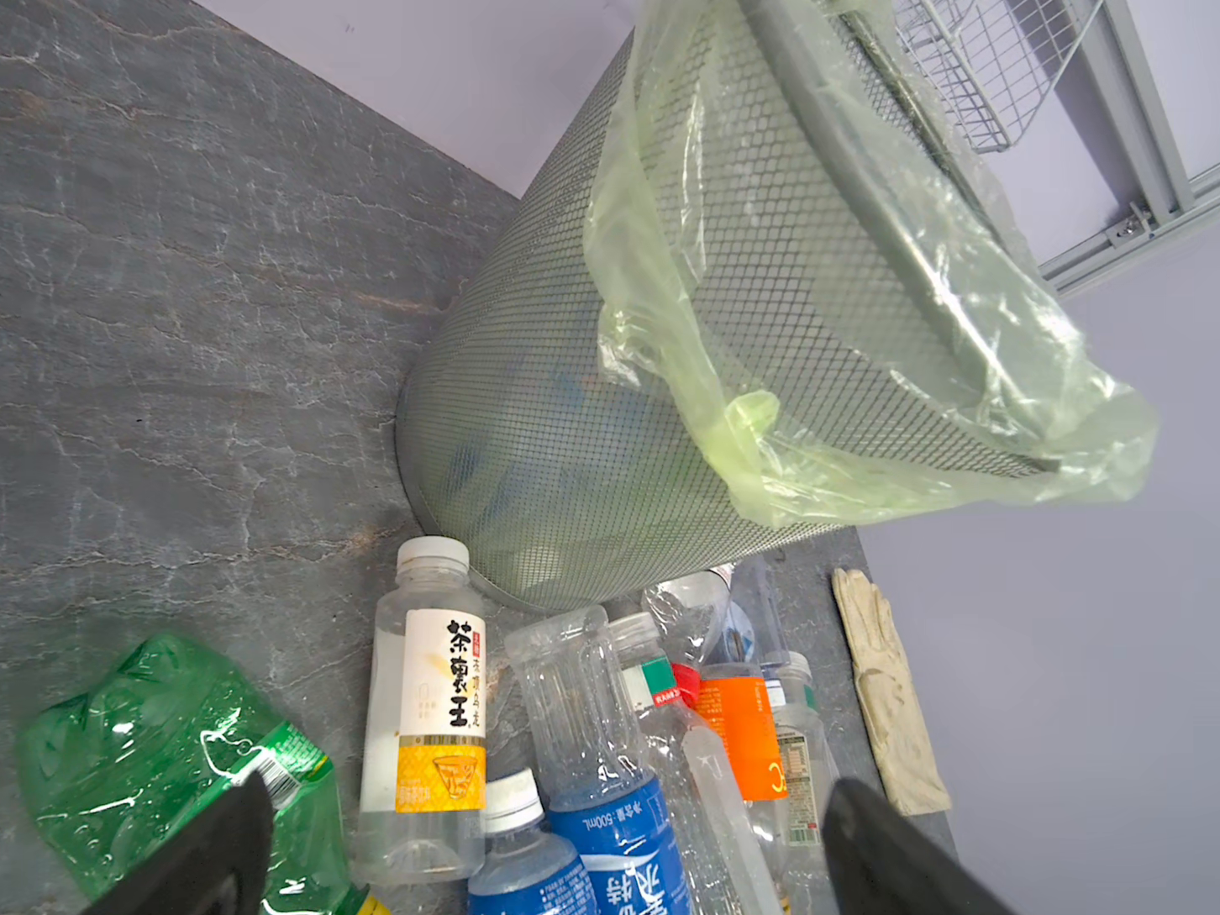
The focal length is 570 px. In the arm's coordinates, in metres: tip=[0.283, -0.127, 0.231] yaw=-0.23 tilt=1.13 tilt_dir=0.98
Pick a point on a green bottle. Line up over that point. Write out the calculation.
Green bottle: at (138, 750)
Going straight down, the gripper lands at: (221, 849)
Error right in the image ~ -0.045 m
Error up in the image ~ 0.029 m
Image right, in the arm's axes = (cos(yaw), sin(yaw)) = (cos(-0.23), sin(-0.23)) = (0.974, -0.228)
Image up, in the arm's axes = (-sin(yaw), cos(yaw)) = (0.228, 0.974)
Move = error right * image right + error up * image up = -0.045 * (0.974, -0.228) + 0.029 * (0.228, 0.974) = (-0.037, 0.039) m
New position = tip + move = (0.283, -0.127) + (-0.037, 0.039) = (0.246, -0.088) m
Length of the move = sqrt((-0.037)**2 + 0.039**2) = 0.054 m
Already lined up (within 0.02 m)? 0.054 >= 0.02, so no
